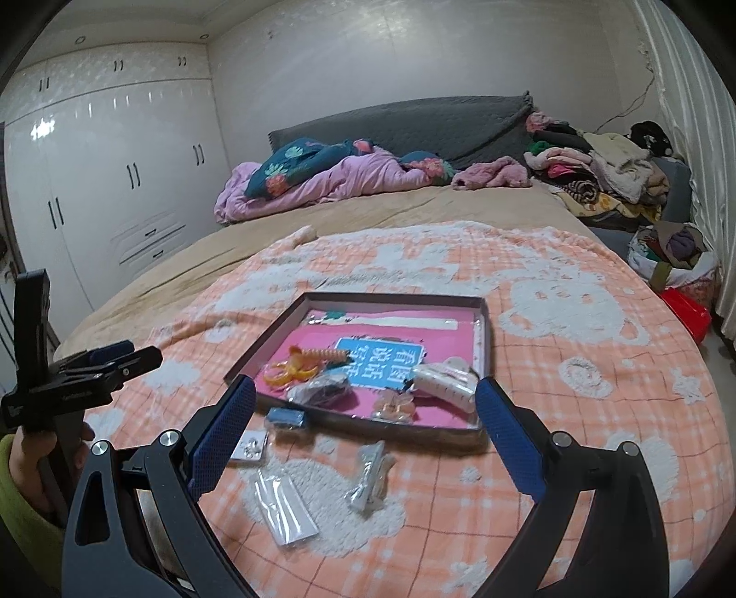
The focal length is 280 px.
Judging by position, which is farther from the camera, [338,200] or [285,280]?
[338,200]

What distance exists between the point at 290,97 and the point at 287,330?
253.2 cm

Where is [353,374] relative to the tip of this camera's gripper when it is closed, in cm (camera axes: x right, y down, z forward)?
(-1.7, 5.4, 21.9)

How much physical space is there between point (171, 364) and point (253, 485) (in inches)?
12.65

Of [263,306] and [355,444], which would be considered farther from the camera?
[263,306]

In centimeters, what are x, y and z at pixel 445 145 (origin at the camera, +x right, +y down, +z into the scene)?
(57.0, -111.8, 172.9)

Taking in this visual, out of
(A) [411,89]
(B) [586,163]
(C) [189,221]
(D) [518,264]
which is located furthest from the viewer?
(C) [189,221]

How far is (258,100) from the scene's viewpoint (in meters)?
2.091

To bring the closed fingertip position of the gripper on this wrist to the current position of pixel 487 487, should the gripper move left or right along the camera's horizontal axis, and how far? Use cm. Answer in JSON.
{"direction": "right", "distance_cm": 10.5}

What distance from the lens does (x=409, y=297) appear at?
432 millimetres

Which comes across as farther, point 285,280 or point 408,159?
point 408,159

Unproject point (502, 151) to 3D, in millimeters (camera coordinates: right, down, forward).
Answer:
(955, -1053, 1600)

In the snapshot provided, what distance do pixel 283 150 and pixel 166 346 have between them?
4.771 ft

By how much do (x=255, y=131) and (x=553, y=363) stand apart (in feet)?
9.766

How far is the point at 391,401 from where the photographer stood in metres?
0.267

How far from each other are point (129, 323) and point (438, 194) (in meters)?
1.351

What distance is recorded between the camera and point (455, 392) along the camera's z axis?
253 millimetres

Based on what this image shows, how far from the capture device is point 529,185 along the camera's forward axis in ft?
3.930

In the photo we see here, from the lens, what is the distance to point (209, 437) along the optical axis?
73 mm

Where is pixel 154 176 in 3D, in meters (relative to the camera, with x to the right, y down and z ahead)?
(-1.833, -1.091, 1.760)

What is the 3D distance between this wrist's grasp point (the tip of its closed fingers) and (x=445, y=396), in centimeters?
16.8

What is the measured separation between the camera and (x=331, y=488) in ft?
0.738

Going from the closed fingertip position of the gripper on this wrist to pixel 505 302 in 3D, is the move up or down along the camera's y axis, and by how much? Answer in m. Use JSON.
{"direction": "up", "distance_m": 0.036}

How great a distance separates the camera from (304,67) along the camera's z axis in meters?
1.818

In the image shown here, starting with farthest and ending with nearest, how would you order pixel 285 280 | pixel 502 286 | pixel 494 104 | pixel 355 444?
pixel 494 104 → pixel 285 280 → pixel 502 286 → pixel 355 444

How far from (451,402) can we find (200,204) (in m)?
2.877

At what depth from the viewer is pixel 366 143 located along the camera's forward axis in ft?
5.653
